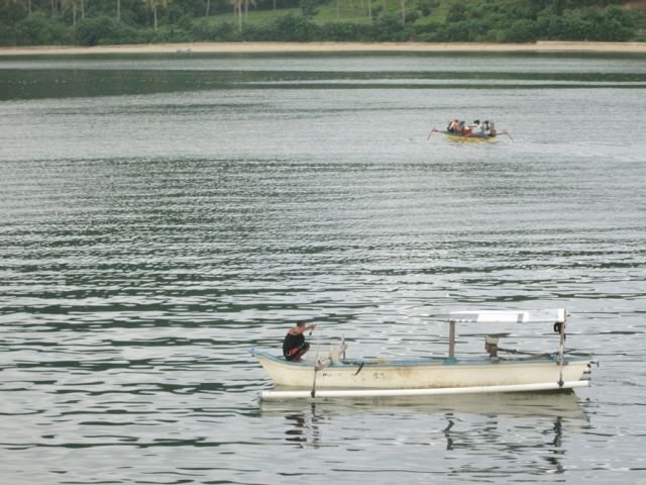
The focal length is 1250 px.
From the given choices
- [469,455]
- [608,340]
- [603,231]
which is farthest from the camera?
[603,231]

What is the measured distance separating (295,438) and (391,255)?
90.4ft

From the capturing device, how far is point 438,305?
182 ft

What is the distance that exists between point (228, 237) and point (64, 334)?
844 inches

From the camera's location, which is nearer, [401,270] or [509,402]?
[509,402]

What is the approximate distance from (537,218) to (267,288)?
76.9 feet

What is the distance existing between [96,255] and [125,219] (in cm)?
1107

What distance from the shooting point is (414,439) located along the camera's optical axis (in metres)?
39.8

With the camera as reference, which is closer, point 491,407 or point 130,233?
point 491,407

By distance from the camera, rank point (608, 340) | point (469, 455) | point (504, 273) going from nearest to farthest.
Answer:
point (469, 455) → point (608, 340) → point (504, 273)

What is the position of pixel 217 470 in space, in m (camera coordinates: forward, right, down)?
(37.34, -3.14, 6.78)

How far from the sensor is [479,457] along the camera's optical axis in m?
38.3

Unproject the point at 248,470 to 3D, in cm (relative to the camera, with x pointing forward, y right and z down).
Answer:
(3734, -221, 678)

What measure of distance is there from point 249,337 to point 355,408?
30.3 feet

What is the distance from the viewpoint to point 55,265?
6450 cm

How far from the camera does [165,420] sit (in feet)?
136

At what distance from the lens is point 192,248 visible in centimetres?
6888

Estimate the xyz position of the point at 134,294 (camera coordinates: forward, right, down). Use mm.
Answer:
(58125, -8728, 2410)

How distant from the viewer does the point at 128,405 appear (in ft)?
141

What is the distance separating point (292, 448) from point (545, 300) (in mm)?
20361

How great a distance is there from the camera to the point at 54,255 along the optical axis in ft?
220

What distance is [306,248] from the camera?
68.6 metres
